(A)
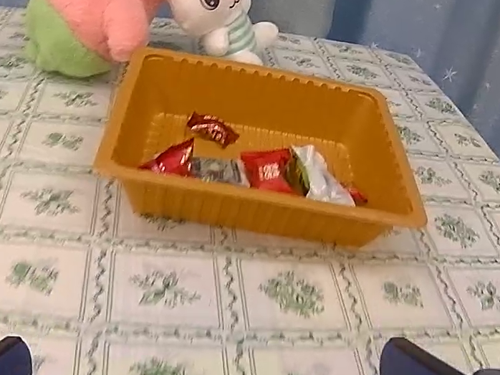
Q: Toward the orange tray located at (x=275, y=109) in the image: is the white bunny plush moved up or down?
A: down
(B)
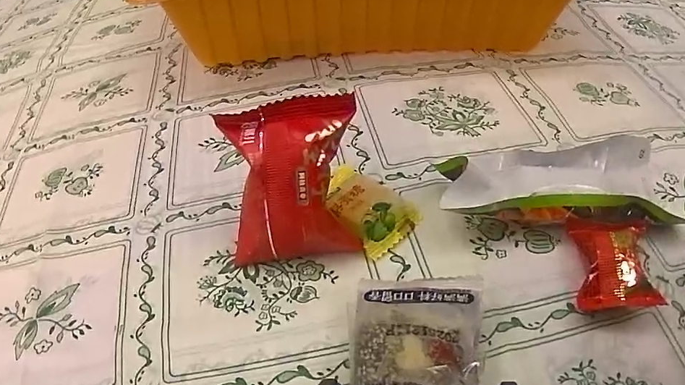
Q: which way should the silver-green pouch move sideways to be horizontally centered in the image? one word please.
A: left
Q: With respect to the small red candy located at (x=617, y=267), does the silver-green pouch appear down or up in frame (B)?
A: up
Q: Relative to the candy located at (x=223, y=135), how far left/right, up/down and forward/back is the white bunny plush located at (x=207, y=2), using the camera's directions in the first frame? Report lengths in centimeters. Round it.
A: left by 2 cm, up by 17 cm, forward by 6 cm
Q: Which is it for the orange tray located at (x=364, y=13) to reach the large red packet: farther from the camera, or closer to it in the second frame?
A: closer
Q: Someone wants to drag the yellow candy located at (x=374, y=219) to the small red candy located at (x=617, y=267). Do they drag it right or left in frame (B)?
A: right
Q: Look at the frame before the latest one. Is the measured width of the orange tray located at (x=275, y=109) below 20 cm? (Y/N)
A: N
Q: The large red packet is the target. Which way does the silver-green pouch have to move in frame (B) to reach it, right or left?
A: left
